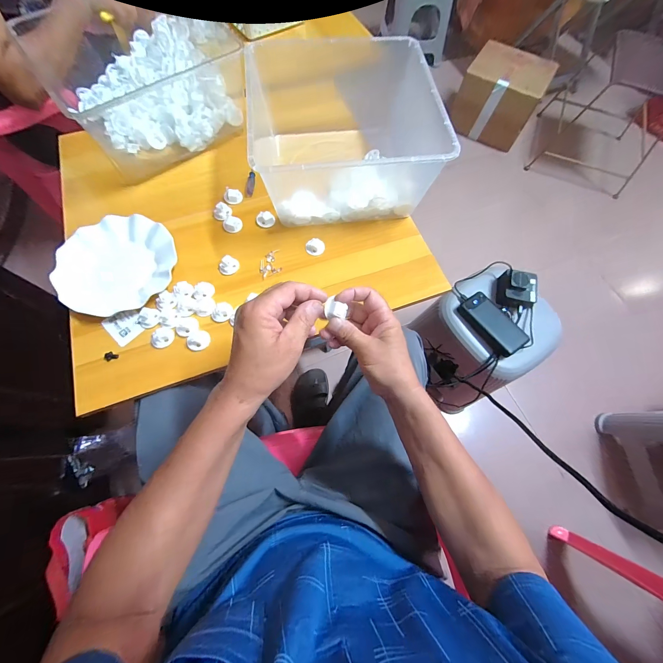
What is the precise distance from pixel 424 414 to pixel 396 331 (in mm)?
97

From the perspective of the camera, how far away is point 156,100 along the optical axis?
58.6cm

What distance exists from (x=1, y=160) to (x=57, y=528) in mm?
936

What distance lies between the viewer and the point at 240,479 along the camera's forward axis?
47.0 centimetres

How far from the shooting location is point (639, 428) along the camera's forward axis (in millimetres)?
793

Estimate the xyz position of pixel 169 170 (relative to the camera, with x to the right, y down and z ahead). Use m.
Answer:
(-0.334, -0.331, 0.601)

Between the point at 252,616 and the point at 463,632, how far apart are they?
17.9 cm

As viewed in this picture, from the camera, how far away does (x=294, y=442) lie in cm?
57.6

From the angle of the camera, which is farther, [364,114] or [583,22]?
[583,22]

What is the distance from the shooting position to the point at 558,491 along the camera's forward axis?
87.7cm

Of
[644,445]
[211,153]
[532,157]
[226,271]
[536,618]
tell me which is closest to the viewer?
[536,618]

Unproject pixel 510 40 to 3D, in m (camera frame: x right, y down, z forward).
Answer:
(0.905, -1.477, 1.481)

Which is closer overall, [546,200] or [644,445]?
[644,445]

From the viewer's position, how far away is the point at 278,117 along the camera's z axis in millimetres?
595

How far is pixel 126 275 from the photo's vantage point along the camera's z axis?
1.560ft

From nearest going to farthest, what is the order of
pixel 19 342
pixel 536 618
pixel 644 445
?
pixel 536 618 → pixel 19 342 → pixel 644 445

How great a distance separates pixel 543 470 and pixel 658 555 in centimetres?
29.3

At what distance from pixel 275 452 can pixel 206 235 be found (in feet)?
1.40

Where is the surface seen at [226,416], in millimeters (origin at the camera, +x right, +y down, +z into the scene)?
(-95, 78, 265)

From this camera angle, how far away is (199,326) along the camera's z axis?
0.46m

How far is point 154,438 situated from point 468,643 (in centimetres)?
43.6

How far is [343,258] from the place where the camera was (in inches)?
20.58

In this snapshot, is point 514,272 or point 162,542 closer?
point 162,542
